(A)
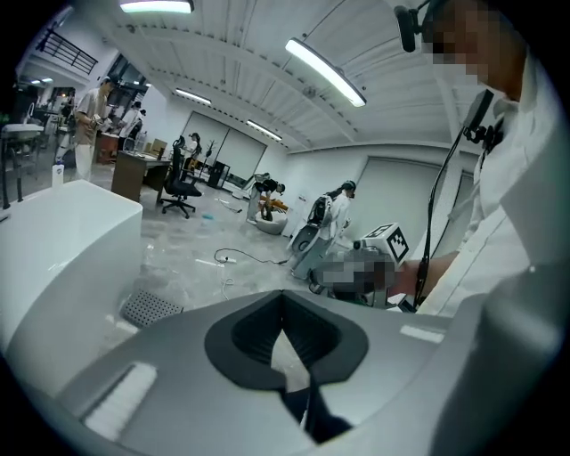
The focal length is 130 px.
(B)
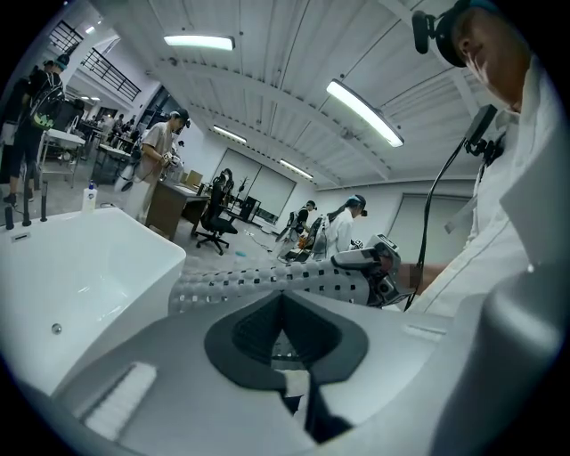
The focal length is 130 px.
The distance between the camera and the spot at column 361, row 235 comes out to 276 centimetres.
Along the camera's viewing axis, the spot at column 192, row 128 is 421 centimetres out.
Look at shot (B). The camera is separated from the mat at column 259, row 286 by 19 centimetres.
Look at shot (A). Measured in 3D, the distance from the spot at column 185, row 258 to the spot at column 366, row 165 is 345 centimetres.
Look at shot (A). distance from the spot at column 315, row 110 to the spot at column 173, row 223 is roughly 340 centimetres
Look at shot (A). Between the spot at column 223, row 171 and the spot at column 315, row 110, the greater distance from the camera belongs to the spot at column 223, row 171.
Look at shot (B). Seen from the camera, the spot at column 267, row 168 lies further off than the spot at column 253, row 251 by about 198 centimetres.
